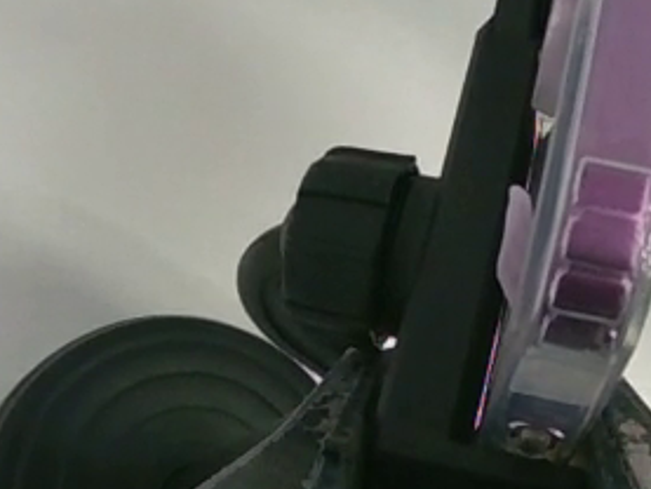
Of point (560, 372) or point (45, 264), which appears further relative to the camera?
point (45, 264)

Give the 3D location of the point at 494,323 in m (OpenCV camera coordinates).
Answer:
(0.019, 0.009, 0.112)

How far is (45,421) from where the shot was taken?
302 mm

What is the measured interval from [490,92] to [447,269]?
2.5 centimetres

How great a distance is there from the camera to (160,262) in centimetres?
36.7

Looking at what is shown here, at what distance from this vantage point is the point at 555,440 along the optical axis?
0.331 feet

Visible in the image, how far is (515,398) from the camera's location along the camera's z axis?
0.097 m

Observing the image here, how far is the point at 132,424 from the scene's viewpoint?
306 millimetres

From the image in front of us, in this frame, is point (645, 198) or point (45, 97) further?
point (45, 97)

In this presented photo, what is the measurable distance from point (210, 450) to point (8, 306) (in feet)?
0.310

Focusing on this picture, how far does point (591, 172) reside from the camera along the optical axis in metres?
0.080

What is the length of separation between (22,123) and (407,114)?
0.136 m

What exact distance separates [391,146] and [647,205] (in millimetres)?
310

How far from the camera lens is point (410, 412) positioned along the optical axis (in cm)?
10.9

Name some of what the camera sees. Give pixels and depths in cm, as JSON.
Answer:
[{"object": "phone", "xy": [628, 22], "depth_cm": 8.5}]

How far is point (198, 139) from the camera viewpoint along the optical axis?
14.81 inches

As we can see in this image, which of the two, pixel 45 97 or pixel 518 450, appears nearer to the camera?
pixel 518 450

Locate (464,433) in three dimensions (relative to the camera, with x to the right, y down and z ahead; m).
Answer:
(0.015, 0.020, 0.108)
